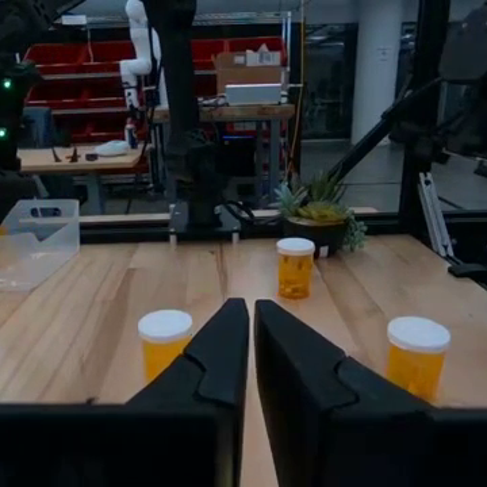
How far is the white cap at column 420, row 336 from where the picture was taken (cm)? ~33.7 cm
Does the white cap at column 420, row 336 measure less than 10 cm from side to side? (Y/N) Y
